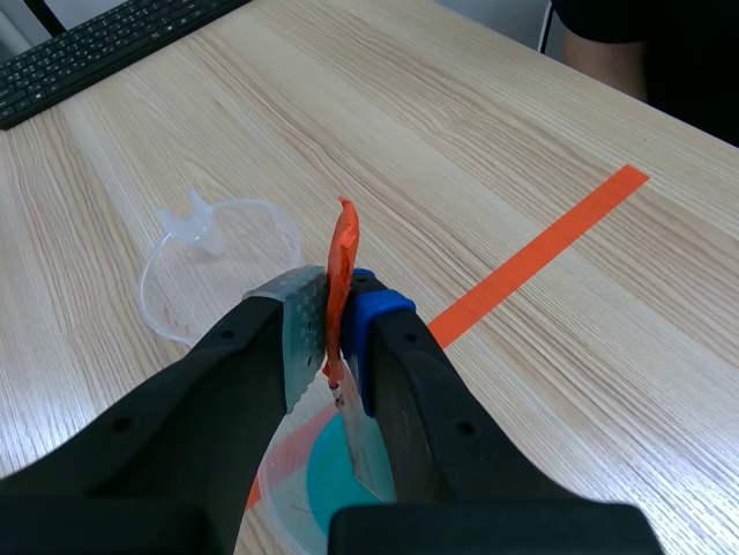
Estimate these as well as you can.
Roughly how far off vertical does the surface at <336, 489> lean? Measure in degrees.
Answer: ~88°
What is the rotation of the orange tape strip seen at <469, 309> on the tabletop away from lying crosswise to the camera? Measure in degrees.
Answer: ~36°
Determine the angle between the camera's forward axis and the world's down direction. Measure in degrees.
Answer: ~32°
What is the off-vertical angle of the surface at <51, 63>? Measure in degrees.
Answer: ~86°
